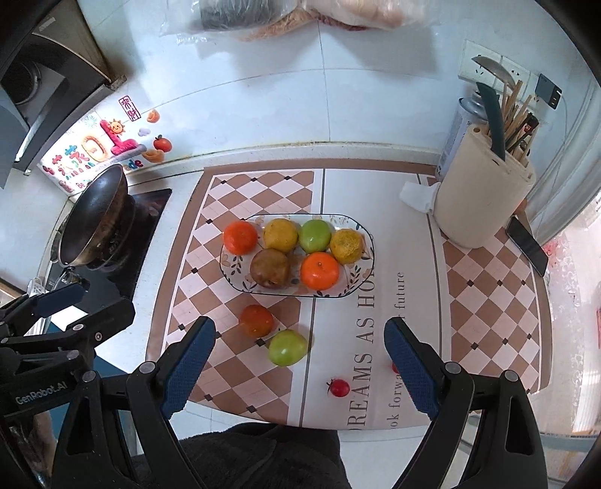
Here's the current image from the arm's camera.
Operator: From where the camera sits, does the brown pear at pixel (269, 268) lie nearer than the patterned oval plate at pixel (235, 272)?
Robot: Yep.
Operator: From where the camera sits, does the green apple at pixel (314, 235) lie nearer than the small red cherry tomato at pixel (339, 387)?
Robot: Nope.
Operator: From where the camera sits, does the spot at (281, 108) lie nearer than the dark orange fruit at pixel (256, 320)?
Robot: Nope.
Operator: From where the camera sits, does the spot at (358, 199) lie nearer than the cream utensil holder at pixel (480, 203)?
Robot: Nope.
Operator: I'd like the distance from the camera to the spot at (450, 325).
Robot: About 12.9 inches.
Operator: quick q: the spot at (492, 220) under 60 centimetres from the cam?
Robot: Yep.
